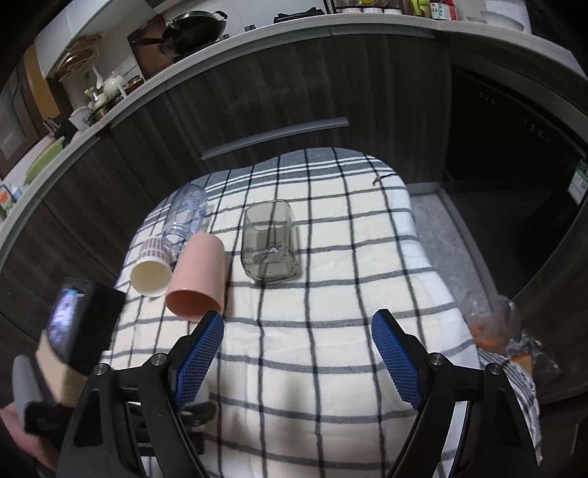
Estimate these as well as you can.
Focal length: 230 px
> Is point (466,162) nearer the camera than point (293,372), or is it the reverse?
Point (293,372).
> Say whether point (232,152) sits closer to the lens than point (183,211) does. Answer yes or no.
No.
> Check whether the distance from the camera to point (362,100) exceeds 2000 mm. Answer yes or no.
No.
> Distance, point (293,372) to point (179,84)?
Roughly 896 mm.
> I want the one farther from the camera, point (179,84) or point (374,427).
Point (179,84).
